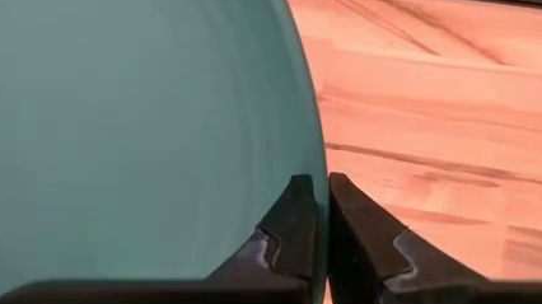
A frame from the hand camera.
dist pixel (456, 5) to pixel (272, 265)? [mm] Return JSON.

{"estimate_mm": 355}

what is distance of pixel (335, 294) to the camera
[mm] Return JSON.

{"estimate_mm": 89}

Is it the case that pixel (467, 93) lies farther from the camera than pixel (218, 36)? Return JSON.

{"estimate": true}

What is the distance between the camera and pixel (272, 265)? [mm] Return JSON.

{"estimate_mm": 61}

From where this photo was taken, how far away is pixel (32, 122)? [mm] Return JSON.

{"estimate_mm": 146}

